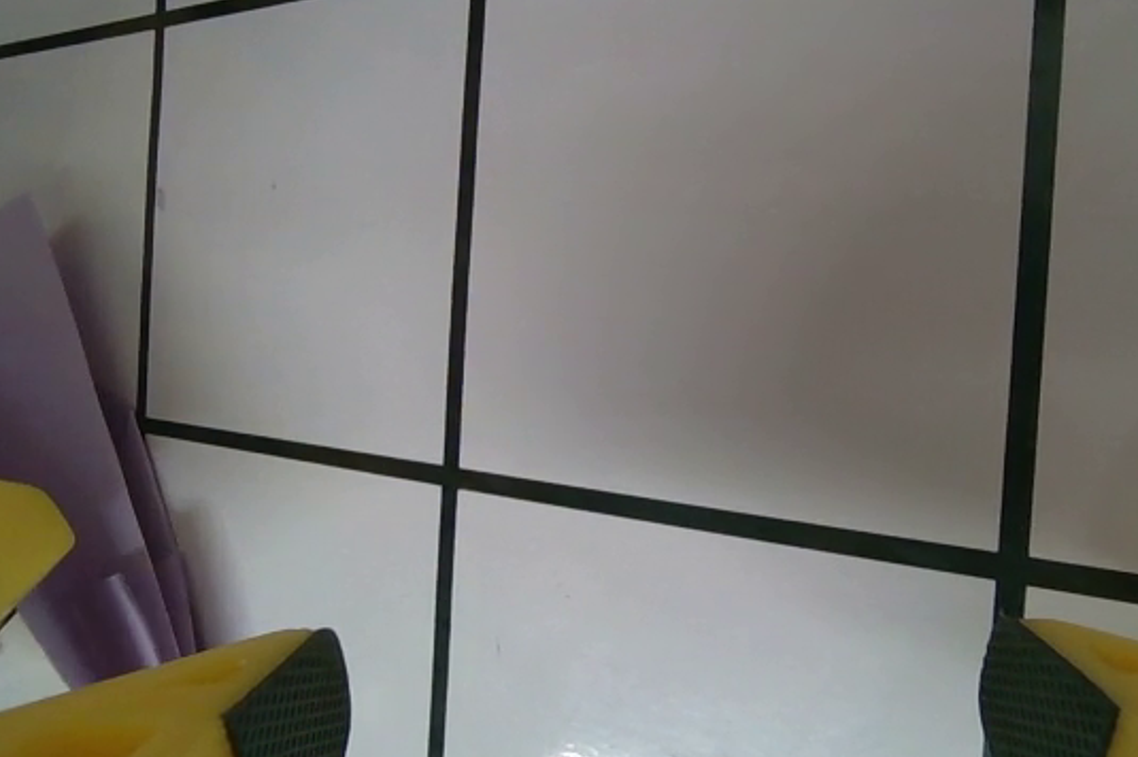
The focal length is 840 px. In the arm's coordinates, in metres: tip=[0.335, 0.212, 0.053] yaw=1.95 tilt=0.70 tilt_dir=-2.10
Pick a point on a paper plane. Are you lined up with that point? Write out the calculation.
Paper plane: pixel (62, 415)
Where the gripper would land if lowered straight down: (790, 596)
Offset right in the image ≈ -0.192 m
Offset up in the image ≈ 0.032 m
Image right, in the arm's axes = (cos(yaw), sin(yaw)) = (cos(1.95), sin(1.95)) = (-0.370, 0.929)
Image up, in the arm's axes = (-sin(yaw), cos(yaw)) = (-0.929, -0.370)
Move = offset right × image right + offset up × image up = -0.192 × (-0.370, 0.929) + 0.032 × (-0.929, -0.370) = (0.041, -0.190) m
Goal = tip + move = (0.335, 0.212) + (0.041, -0.190) = (0.376, 0.022) m
Distance to move = √(0.041² + (-0.190)²) = 0.194 m
Lined up (within 0.02 m)? 0.194 ≥ 0.02, so no
